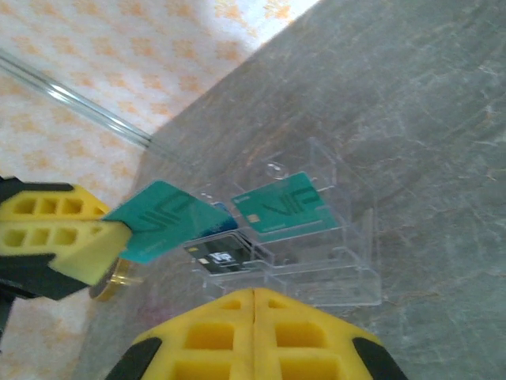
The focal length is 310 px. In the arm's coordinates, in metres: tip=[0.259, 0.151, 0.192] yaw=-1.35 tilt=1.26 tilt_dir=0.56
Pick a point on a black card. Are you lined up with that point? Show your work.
Black card: at (221, 257)
Where the gripper would land if lowered vertically: (461, 365)
Error right in the picture ≈ -0.177 m
Error up in the picture ≈ 0.112 m
Picture right, in the arm's axes = (cos(yaw), sin(yaw)) = (cos(-1.35), sin(-1.35)) = (0.219, -0.976)
Picture up, in the arm's axes = (-sin(yaw), cos(yaw)) = (0.976, 0.219)
Move = error right * picture right + error up * picture up = -0.177 * (0.219, -0.976) + 0.112 * (0.976, 0.219) = (0.071, 0.197) m
New position = tip + move = (0.259, 0.151) + (0.071, 0.197) = (0.330, 0.348) m
Length of the move = sqrt(0.071^2 + 0.197^2) = 0.209 m
Lined up (within 0.02 m)? 0.209 >= 0.02, so no
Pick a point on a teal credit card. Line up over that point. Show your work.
Teal credit card: at (162, 218)
Where the gripper would land if lowered vertically: (461, 365)
Error right in the picture ≈ -0.076 m
Error up in the picture ≈ 0.064 m
Picture right, in the arm's axes = (cos(yaw), sin(yaw)) = (cos(-1.35), sin(-1.35)) = (0.219, -0.976)
Picture up, in the arm's axes = (-sin(yaw), cos(yaw)) = (0.976, 0.219)
Move = error right * picture right + error up * picture up = -0.076 * (0.219, -0.976) + 0.064 * (0.976, 0.219) = (0.046, 0.088) m
New position = tip + move = (0.259, 0.151) + (0.046, 0.088) = (0.305, 0.239) m
Length of the move = sqrt(0.046^2 + 0.088^2) = 0.099 m
Lined up before the move (within 0.02 m)? 0.099 >= 0.02, so no
